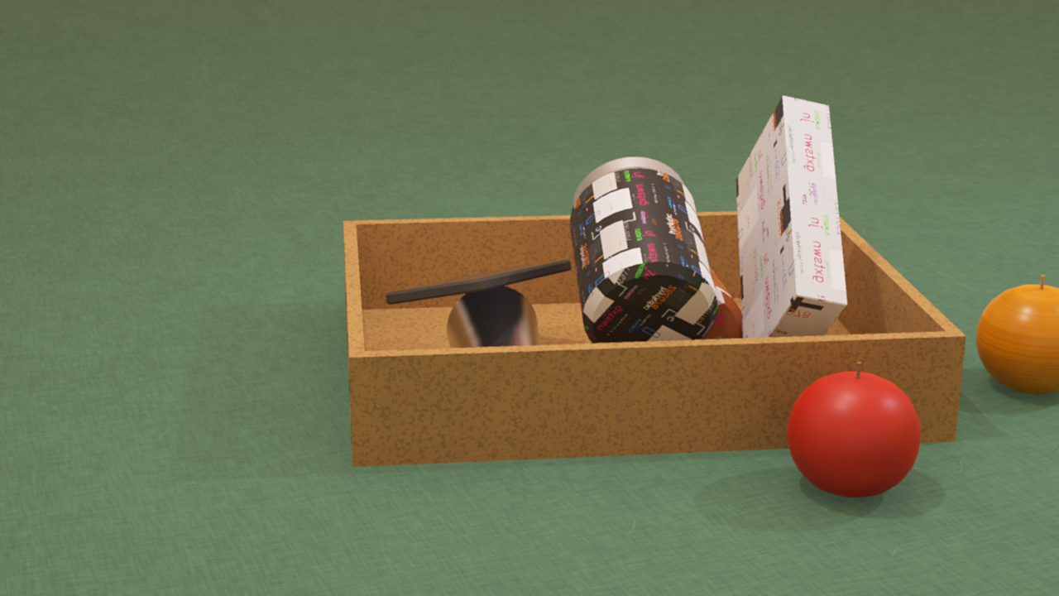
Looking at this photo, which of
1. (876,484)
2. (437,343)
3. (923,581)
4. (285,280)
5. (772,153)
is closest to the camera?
(923,581)

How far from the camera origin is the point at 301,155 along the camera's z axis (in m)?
1.797

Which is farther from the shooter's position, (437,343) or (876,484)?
(437,343)

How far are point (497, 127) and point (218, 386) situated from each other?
2.724ft

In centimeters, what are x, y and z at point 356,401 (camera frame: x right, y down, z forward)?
(-10.9, 6.5, 102.5)

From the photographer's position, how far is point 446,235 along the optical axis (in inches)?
51.16

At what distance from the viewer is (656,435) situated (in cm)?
105.8

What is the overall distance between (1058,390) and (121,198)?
931 millimetres

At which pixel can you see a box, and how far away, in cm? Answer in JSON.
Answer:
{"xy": [790, 227], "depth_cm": 109.1}

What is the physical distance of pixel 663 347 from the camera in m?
1.038

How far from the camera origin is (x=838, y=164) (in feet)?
5.844

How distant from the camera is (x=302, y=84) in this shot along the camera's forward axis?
2.152 metres

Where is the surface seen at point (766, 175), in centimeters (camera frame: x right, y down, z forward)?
(17.0, -8.7, 116.4)

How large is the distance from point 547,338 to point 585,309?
0.194m

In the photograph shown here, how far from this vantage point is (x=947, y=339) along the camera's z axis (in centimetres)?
106.0

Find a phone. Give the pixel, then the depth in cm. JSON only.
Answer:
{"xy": [477, 282], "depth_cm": 106.4}

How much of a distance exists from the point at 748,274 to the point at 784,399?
0.133 meters

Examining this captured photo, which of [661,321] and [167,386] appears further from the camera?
[167,386]

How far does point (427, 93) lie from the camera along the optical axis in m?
2.105
